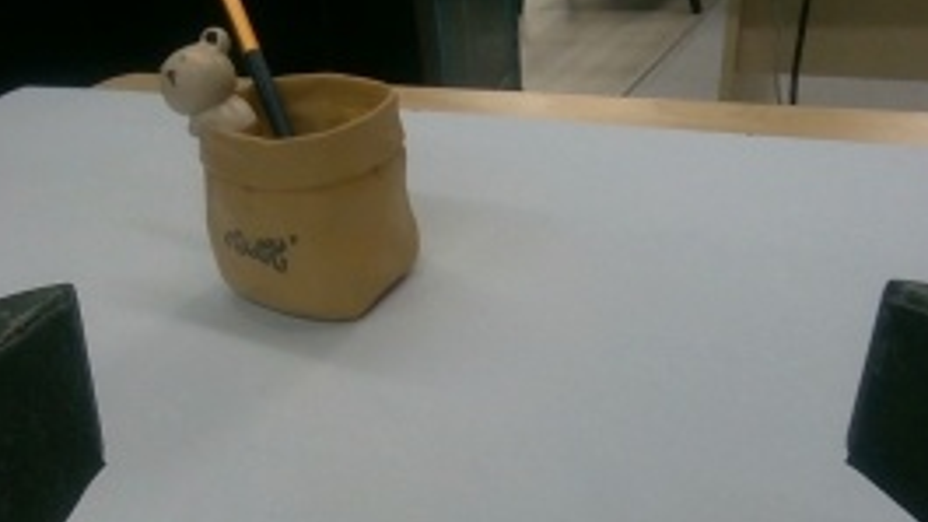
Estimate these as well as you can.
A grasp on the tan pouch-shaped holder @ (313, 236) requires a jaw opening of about 8 centimetres.
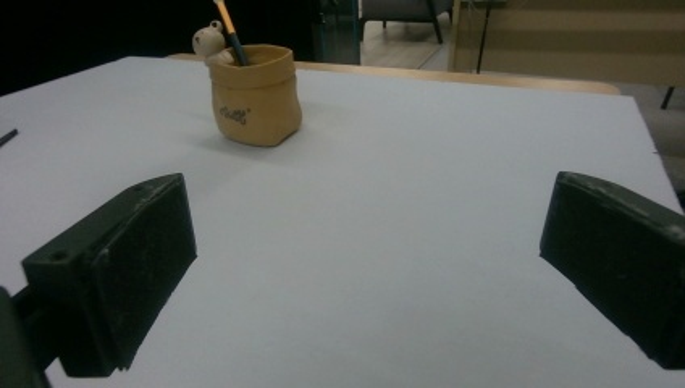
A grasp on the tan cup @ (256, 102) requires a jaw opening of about 8 centimetres.
